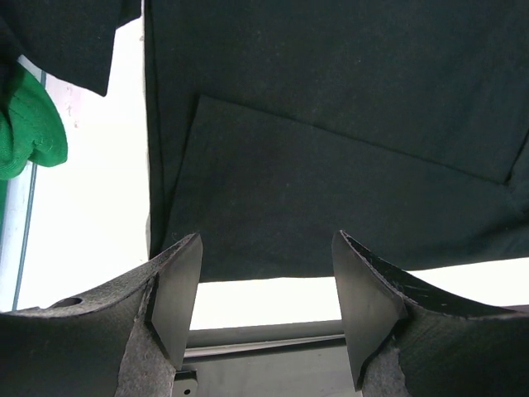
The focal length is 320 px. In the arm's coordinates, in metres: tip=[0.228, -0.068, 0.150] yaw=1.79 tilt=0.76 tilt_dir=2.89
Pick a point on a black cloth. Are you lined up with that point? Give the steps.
Black cloth: at (372, 119)
Where the gripper would land, going straight down: (202, 188)
Error right in the image ≈ 0.176 m
Error up in the image ≈ 0.059 m
Image right, in the arm's axes = (cos(yaw), sin(yaw)) = (cos(1.79), sin(1.79)) = (-0.217, 0.976)
Image up, in the arm's axes = (-sin(yaw), cos(yaw)) = (-0.976, -0.217)
Move = error right × image right + error up × image up = 0.176 × (-0.217, 0.976) + 0.059 × (-0.976, -0.217) = (-0.096, 0.159) m
Target = tip + move = (0.228, -0.068) + (-0.096, 0.159) = (0.132, 0.091) m
Length of the move = √((-0.096)² + 0.159²) = 0.186 m
Lined up (within 0.02 m)? 0.186 ≥ 0.02, so no
